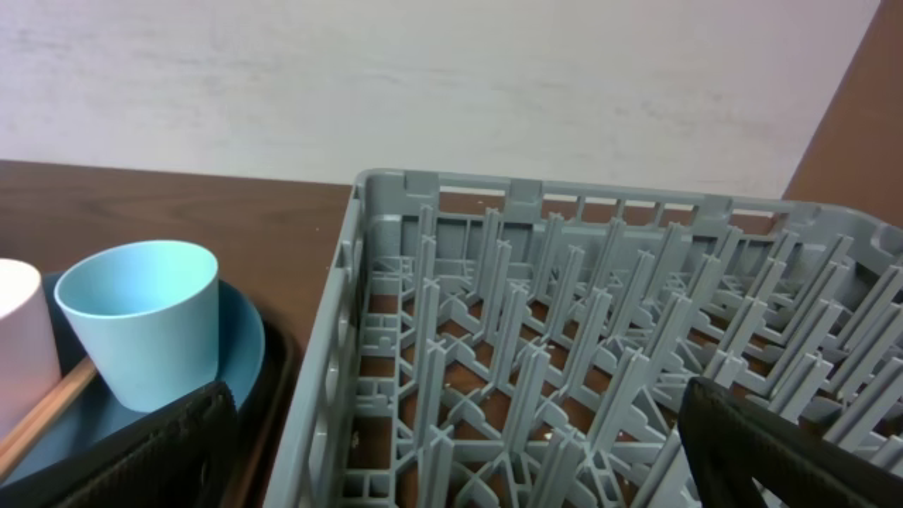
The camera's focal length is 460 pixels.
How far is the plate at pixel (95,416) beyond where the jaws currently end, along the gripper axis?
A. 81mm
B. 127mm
B. 127mm
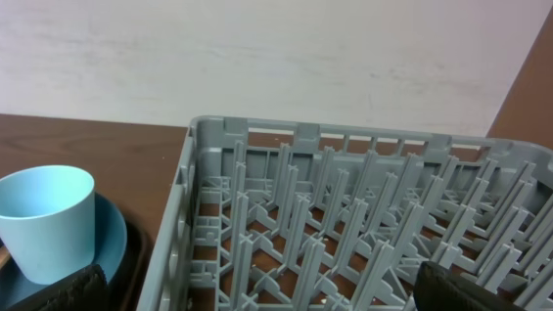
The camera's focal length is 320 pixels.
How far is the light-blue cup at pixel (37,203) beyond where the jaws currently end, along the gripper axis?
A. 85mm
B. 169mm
B. 169mm
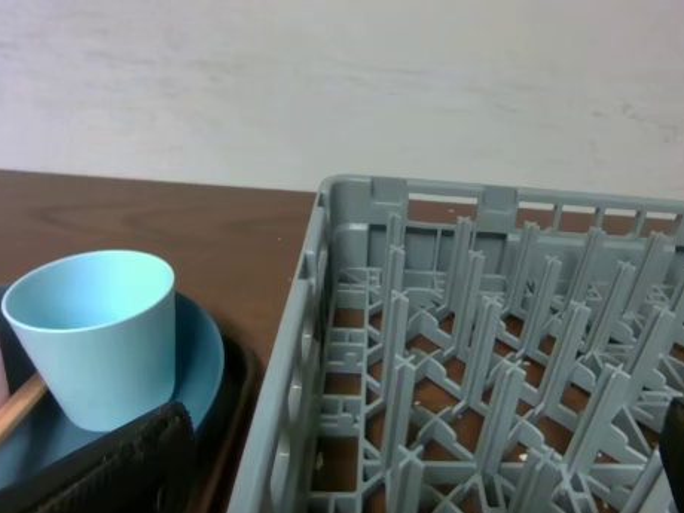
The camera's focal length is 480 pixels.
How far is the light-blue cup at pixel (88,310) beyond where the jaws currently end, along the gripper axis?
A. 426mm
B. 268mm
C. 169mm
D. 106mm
C. 169mm
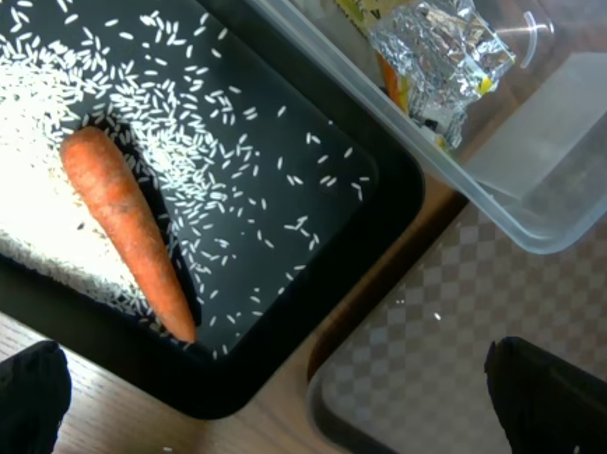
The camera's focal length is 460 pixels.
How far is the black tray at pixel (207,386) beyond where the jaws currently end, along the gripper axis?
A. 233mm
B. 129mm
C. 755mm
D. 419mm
B. 129mm
